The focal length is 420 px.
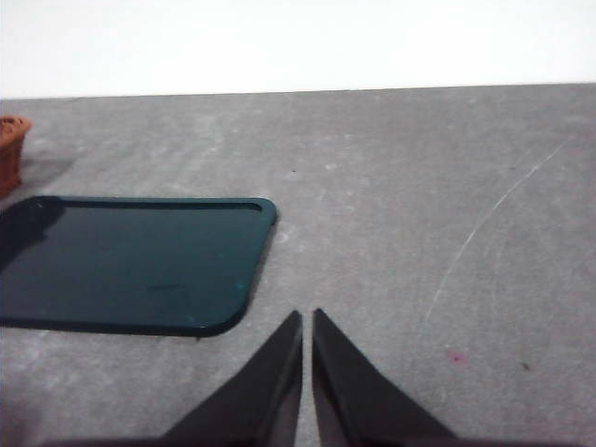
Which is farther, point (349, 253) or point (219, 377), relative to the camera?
point (349, 253)

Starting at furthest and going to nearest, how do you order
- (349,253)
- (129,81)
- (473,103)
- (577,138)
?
(129,81)
(473,103)
(577,138)
(349,253)

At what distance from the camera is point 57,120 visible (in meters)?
0.659

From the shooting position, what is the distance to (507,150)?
1.513ft

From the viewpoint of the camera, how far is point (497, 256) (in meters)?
0.316

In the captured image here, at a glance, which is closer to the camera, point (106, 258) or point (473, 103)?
point (106, 258)

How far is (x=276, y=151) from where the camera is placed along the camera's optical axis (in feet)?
1.658

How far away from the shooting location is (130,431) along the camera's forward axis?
0.738 ft

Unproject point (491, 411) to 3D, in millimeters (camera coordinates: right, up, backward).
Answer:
(99, -97, -217)

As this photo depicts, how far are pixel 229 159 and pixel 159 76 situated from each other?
303 millimetres

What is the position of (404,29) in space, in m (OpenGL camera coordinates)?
(0.152, 0.279, -0.608)

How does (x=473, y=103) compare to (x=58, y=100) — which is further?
(x=58, y=100)

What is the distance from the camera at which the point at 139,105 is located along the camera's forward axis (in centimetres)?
69.4

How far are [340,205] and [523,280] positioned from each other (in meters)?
0.165

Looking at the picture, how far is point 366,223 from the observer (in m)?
0.367

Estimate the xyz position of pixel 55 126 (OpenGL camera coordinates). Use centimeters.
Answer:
(-36.0, 14.5, -63.8)

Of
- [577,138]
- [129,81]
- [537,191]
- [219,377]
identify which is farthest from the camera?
[129,81]

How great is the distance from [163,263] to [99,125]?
15.28 inches

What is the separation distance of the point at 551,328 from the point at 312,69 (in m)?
0.519

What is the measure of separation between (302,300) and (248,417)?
0.224 metres

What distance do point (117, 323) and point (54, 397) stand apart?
5.3 centimetres

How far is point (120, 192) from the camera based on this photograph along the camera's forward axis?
0.448 meters

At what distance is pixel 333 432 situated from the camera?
86 millimetres
